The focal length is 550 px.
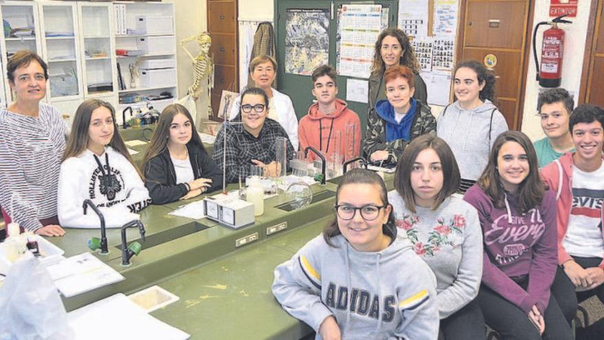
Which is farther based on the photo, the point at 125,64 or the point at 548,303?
the point at 125,64

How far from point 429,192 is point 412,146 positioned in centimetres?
18

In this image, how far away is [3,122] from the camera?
8.45 feet

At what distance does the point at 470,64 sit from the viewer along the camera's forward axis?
10.1 ft

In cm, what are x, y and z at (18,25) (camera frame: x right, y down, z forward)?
(-292, -148, 564)

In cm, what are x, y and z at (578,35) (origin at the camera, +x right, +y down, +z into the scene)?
(212, -103, 419)

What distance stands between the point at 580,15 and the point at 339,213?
3384 mm

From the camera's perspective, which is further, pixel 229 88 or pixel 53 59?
pixel 229 88

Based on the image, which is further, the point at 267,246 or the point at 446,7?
the point at 446,7

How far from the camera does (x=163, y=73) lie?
676cm

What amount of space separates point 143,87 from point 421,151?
5.27 m

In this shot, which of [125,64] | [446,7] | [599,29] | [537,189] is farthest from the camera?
[125,64]

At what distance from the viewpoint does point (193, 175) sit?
305 cm

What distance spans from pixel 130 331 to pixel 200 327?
22cm

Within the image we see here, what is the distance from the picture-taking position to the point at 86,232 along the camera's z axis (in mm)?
2480

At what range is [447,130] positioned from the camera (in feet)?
10.4

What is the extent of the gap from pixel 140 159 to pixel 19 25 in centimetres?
289

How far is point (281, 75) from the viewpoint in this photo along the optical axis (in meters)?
6.55

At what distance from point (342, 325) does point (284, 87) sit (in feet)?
16.3

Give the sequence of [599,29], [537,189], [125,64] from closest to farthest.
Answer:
[537,189] → [599,29] → [125,64]

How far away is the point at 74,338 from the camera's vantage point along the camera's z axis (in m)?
1.67

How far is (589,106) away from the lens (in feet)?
8.63

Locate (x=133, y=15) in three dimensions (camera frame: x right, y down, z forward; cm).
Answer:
(-199, -183, 649)
